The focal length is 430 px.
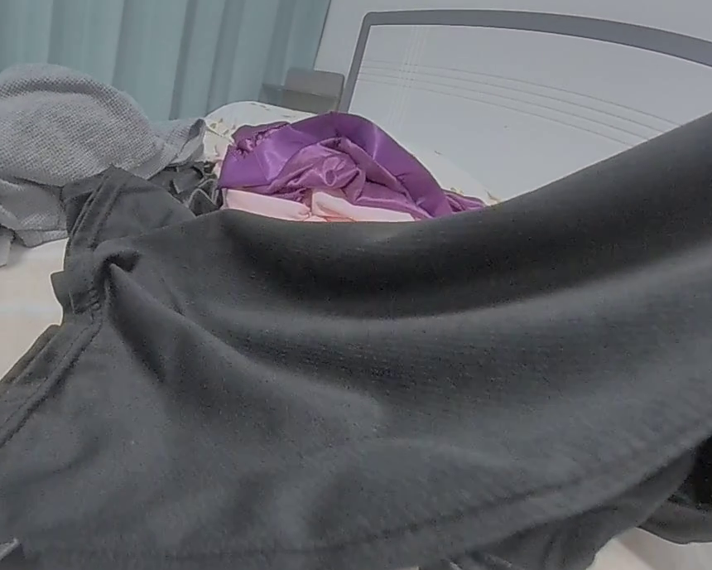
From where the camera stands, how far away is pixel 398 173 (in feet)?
1.234

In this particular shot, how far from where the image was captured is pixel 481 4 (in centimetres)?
96.8

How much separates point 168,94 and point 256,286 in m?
1.397

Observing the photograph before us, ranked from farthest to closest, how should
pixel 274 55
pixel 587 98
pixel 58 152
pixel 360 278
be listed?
pixel 274 55
pixel 587 98
pixel 58 152
pixel 360 278

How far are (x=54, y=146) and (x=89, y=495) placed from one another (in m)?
0.270

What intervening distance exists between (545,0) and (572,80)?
0.700ft

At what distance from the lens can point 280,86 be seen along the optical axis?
149.5 centimetres

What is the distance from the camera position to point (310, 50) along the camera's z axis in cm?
154.6

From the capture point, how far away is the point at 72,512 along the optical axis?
0.095 meters

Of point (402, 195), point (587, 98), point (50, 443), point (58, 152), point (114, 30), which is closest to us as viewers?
point (50, 443)

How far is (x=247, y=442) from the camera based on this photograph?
0.415 feet

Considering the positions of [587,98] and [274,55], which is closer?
[587,98]

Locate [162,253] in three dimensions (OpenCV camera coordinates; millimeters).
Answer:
(-96, -18, 203)

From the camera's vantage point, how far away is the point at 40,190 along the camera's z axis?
0.249 metres

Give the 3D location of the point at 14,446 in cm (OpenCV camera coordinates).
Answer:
(-11.2, 5.3, 10.7)

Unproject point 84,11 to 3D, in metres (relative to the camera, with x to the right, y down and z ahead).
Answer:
(-0.748, -0.873, 1.024)

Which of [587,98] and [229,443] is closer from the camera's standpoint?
[229,443]

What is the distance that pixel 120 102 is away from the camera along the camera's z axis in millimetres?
320

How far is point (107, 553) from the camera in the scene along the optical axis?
0.087m

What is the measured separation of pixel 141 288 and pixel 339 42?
59.56 inches

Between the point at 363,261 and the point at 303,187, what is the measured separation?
0.200 m

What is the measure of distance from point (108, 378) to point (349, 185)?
25.6 cm

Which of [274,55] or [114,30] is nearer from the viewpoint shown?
[114,30]
